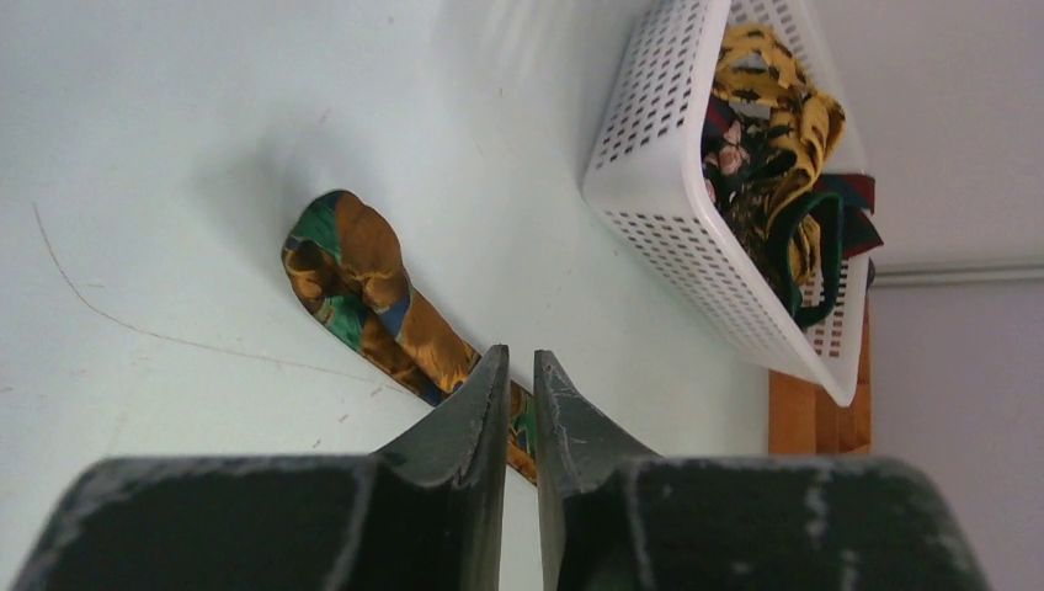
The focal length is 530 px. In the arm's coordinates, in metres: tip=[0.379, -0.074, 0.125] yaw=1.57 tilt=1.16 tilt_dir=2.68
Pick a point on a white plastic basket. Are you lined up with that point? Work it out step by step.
White plastic basket: at (643, 181)
Spot straight below the gripper: (327, 353)
Gap right in the picture ≈ 0.156 m
Gap up in the picture ≈ 0.097 m
Picture right, in the arm's axes = (cos(yaw), sin(yaw)) = (cos(1.57), sin(1.57)) = (0.001, 1.000)
Picture up, in the arm's axes = (-sin(yaw), cos(yaw)) = (-1.000, 0.001)
Move = gap right * picture right + gap up * picture up = 0.156 * (0.001, 1.000) + 0.097 * (-1.000, 0.001) = (-0.097, 0.156) m
Goal = tip + move = (0.379, -0.074) + (-0.097, 0.156) = (0.282, 0.082) m
Distance to move = sqrt((-0.097)^2 + 0.156^2) = 0.184 m
Lined up (within 0.02 m)? 0.184 >= 0.02, so no
